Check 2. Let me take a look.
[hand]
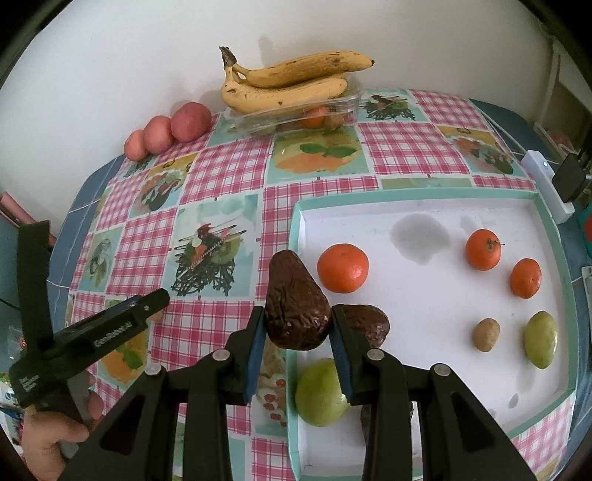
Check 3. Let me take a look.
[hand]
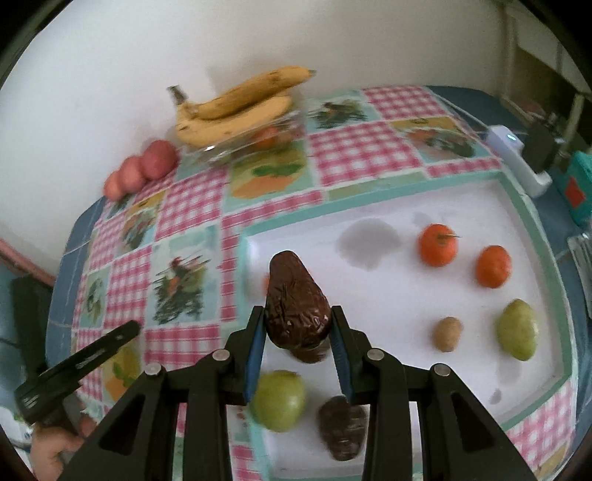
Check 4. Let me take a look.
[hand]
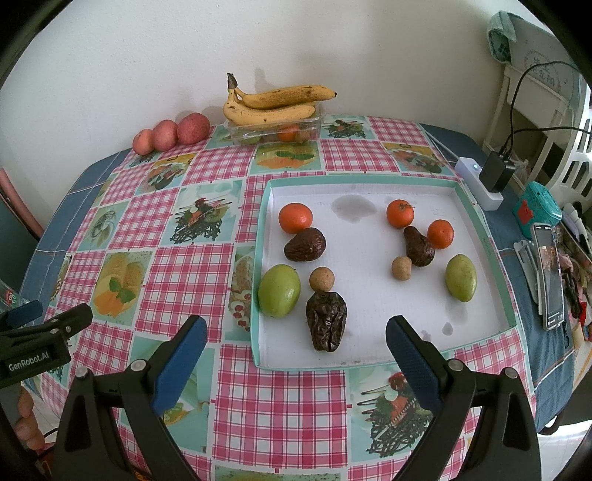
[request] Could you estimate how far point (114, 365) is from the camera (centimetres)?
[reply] roughly 18.8 cm
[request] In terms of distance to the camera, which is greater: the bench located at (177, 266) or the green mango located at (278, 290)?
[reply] the bench
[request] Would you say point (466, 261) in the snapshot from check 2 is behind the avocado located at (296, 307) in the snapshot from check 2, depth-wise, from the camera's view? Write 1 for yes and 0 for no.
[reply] 1
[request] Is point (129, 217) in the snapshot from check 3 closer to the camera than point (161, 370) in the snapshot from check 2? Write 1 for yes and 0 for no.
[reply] 0
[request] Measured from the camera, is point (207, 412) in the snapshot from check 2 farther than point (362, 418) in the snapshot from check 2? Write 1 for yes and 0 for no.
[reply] 0
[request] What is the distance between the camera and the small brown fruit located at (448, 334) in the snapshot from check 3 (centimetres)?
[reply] roughly 12.9 cm
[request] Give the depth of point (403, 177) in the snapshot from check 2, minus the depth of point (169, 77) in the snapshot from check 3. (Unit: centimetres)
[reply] -6.8 cm
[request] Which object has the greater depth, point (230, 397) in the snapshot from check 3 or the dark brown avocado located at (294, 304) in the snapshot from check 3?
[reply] the dark brown avocado located at (294, 304) in the snapshot from check 3
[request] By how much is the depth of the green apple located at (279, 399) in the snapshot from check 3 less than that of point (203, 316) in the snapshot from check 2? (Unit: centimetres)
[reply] 7.0 cm
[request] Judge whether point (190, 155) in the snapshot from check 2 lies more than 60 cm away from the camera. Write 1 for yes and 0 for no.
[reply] 0
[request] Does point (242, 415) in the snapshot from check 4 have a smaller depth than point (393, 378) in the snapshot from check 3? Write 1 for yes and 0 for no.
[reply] 0
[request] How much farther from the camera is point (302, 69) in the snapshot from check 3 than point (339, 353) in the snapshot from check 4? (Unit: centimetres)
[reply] 3.5 cm
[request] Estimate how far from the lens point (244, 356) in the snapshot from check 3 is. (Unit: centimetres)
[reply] roughly 7.8 cm
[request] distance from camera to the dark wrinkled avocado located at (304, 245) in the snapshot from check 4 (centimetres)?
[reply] roughly 23.1 cm
